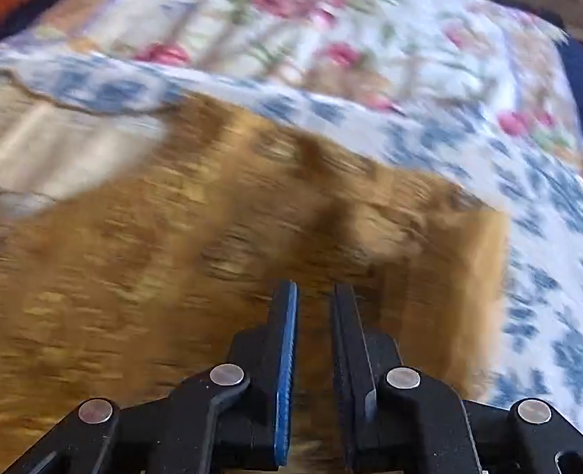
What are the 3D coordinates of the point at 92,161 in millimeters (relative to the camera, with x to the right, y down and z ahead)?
(-110, -39, 215)

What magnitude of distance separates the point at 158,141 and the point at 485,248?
18.0 cm

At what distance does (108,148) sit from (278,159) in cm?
9.8

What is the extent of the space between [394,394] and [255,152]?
0.164m

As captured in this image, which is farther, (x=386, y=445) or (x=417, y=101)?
(x=417, y=101)

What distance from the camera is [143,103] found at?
0.254 m

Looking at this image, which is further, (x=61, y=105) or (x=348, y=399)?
(x=61, y=105)

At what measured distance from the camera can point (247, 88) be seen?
0.266m

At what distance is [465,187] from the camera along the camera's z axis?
221 mm

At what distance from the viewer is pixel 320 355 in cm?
15.5

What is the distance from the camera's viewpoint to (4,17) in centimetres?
75.1

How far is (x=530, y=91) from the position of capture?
29.07 inches

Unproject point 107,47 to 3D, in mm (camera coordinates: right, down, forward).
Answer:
(-382, -374, 752)

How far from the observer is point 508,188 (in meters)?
0.221

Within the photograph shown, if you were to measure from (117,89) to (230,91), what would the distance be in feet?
0.266

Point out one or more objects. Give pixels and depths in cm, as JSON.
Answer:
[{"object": "shirt", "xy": [80, 265], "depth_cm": 17.9}]

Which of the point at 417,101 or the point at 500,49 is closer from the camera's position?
the point at 417,101

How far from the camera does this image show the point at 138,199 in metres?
0.199
